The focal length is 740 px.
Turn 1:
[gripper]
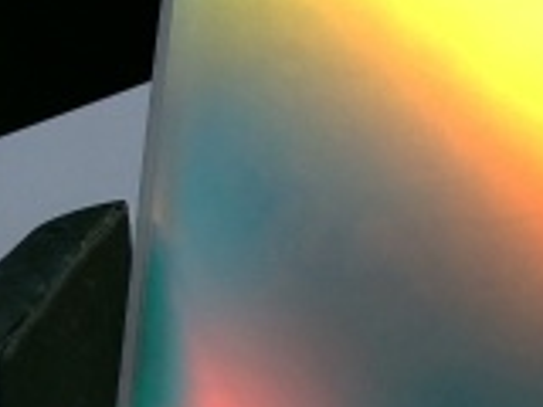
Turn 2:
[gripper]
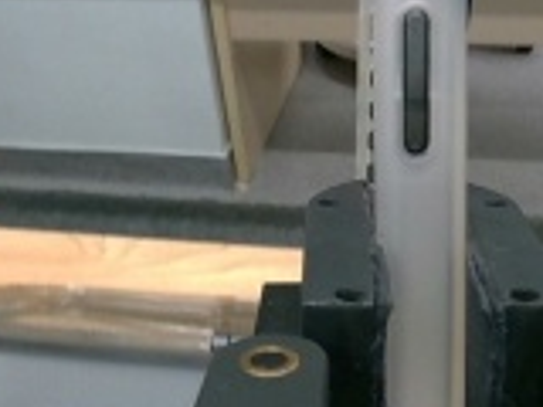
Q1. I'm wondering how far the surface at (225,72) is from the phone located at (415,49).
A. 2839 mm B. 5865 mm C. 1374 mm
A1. C.

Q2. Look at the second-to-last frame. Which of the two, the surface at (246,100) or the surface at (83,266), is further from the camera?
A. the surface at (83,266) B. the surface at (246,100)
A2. B.

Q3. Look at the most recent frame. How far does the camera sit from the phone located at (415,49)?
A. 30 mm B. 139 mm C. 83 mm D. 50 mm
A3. C.

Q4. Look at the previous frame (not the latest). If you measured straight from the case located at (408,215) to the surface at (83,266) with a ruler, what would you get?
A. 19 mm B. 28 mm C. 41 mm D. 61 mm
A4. C.

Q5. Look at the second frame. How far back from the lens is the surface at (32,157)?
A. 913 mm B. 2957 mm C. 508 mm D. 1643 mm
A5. D.

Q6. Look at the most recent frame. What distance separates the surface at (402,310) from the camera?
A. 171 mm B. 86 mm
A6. B.

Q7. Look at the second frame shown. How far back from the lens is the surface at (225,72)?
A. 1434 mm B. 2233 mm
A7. A.

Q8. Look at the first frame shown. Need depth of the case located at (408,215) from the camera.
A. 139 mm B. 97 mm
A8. B.

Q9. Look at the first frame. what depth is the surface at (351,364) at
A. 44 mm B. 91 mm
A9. B.

